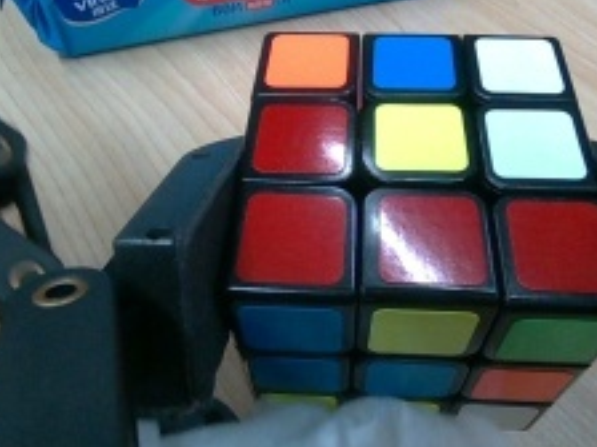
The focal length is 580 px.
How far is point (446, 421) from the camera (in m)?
0.098
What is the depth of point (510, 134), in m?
0.084
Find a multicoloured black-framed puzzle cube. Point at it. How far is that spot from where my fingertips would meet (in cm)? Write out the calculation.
Where the fingertips would meet: pixel (399, 201), depth ≈ 11.2 cm
Multicoloured black-framed puzzle cube: pixel (427, 283), depth ≈ 7.0 cm
Forward = object depth - fingertip depth = 7.0 - 11.2 = -4.2 cm
Right of the fingertips ≈ 0.0 cm
Down from the fingertips ≈ 0.7 cm
Total distance = √(forward² + right² + down²) = √((-4.2)² + 0.0² + 0.7²) = 4.3 cm
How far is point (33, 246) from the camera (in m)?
0.090
